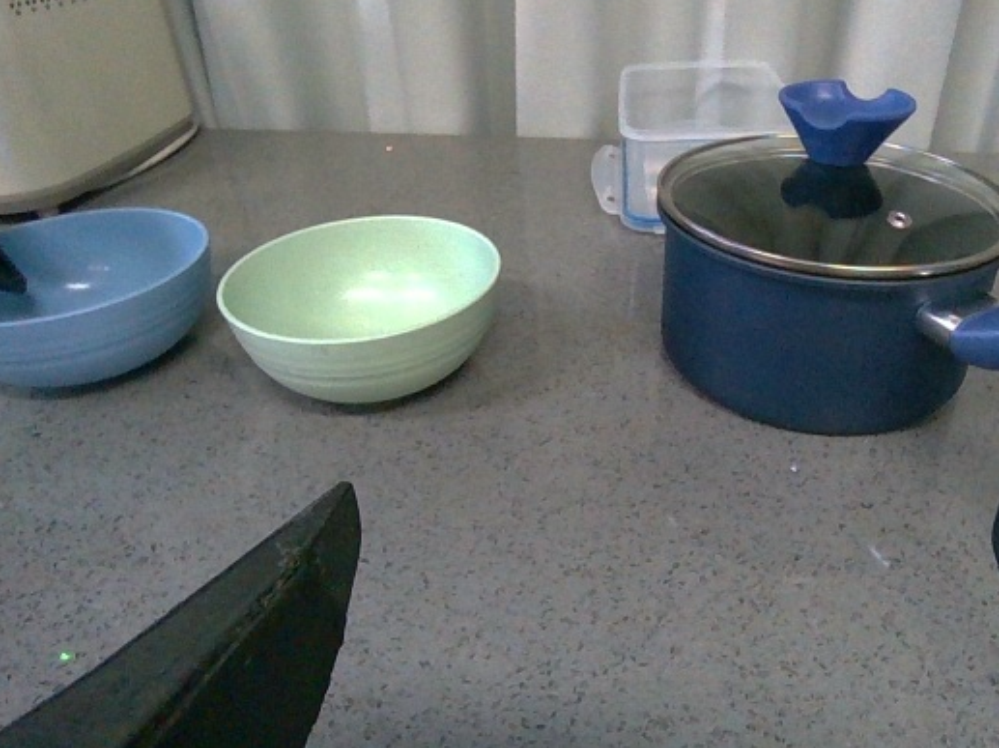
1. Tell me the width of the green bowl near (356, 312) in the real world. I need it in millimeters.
122 mm or so.
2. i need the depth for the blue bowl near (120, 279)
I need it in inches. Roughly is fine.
Maybe 17 in.
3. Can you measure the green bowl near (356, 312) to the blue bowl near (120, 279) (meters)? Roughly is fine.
The distance is about 0.15 m.
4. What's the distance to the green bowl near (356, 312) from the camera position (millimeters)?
Roughly 423 mm.
